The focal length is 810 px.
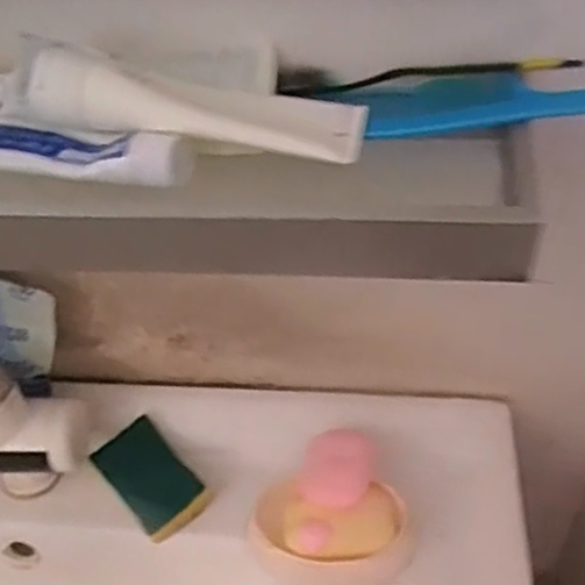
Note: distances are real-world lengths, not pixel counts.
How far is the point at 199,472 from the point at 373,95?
0.346 meters

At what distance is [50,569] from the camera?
0.677 m

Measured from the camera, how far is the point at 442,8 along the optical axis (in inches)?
17.58

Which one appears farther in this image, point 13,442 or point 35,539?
point 35,539

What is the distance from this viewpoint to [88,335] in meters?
0.672

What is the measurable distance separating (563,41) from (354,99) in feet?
0.386

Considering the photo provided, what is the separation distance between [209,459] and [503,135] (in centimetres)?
36.6

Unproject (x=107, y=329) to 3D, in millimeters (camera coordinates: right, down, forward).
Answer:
(-154, 31, 670)

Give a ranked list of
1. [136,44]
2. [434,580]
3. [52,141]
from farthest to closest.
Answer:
[434,580] → [136,44] → [52,141]

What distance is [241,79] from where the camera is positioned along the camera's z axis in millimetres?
455

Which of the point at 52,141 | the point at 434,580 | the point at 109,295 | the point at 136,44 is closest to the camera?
the point at 52,141

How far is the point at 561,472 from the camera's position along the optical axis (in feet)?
2.591

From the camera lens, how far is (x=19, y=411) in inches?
24.44

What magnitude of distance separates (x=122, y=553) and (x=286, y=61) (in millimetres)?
415

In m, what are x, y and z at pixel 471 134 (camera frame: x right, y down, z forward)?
(0.097, -0.085, 0.438)

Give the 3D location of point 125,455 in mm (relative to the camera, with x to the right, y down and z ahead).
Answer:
(-139, 135, 671)

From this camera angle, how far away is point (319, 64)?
0.464m

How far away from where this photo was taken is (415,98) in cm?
45.1

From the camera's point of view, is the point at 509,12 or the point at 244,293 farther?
the point at 244,293

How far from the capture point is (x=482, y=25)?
44.7 centimetres

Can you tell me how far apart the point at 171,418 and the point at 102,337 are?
0.297ft

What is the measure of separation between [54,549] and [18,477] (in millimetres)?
67

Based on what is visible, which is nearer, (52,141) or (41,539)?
(52,141)
